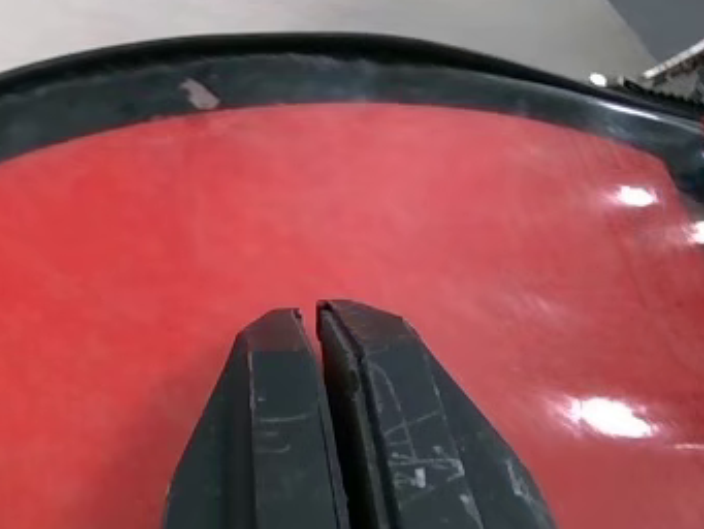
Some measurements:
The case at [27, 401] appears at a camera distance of 10 centimetres.
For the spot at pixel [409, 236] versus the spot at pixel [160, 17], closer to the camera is the spot at pixel [409, 236].
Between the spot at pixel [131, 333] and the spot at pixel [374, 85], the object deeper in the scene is the spot at pixel [374, 85].
